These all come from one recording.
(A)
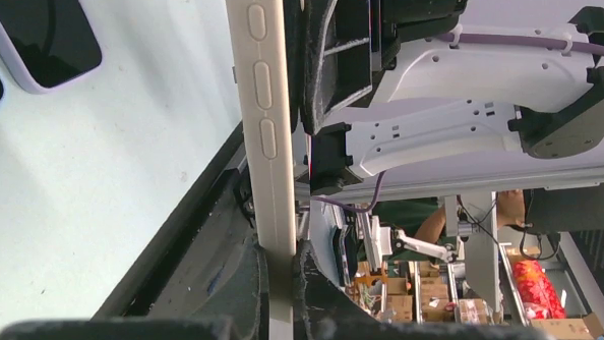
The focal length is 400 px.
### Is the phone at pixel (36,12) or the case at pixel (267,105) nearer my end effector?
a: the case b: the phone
a

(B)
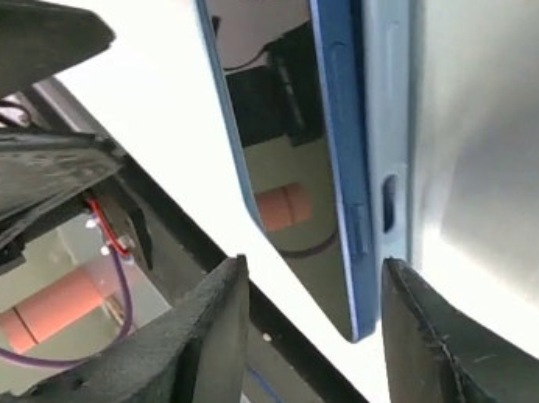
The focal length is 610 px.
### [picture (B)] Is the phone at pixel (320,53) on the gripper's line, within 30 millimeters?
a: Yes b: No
b

